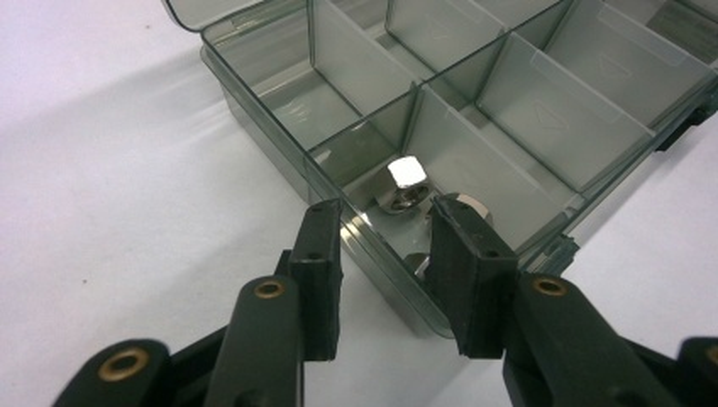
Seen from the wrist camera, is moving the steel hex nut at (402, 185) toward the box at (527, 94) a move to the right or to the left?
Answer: Right.
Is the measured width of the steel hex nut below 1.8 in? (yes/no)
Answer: Yes.
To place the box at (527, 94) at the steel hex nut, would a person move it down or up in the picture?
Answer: Down.
